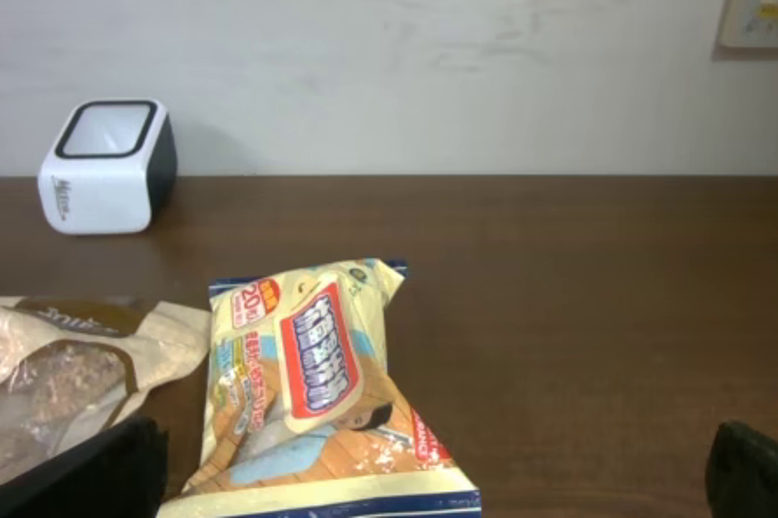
Along the gripper's pointing direction, the bag seen at 325,461 lies ahead of the fingertips by 103 millimetres.
Compared with the jaws, the bag seen at 325,461 is off to the left.
In the eye-in-hand camera, the up/down gap between the gripper's aim and the bag seen at 325,461 is 110 millimetres down.
